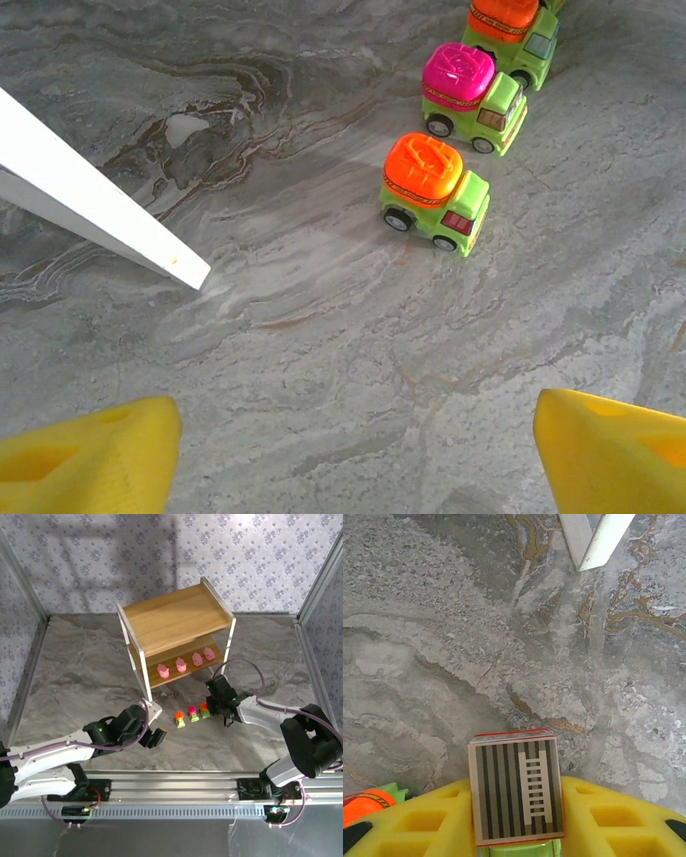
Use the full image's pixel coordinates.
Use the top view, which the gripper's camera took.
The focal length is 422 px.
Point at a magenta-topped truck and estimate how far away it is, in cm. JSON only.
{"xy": [472, 97], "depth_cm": 18.1}
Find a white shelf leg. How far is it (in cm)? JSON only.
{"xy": [98, 204], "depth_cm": 10.8}
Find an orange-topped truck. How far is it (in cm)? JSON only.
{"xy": [434, 192], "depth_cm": 16.3}
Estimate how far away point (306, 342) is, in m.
0.178
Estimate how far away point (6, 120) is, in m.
0.080
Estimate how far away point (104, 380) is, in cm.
17.2
